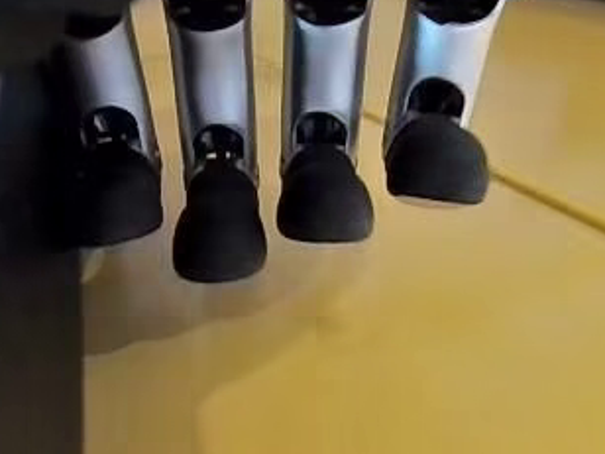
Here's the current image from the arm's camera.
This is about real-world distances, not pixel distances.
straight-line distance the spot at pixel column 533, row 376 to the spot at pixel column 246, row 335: 0.067 m
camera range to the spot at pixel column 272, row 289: 0.168 m
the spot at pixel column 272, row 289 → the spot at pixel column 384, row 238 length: 0.035 m
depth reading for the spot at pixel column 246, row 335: 0.155 m
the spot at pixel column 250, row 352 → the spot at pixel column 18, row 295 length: 0.072 m
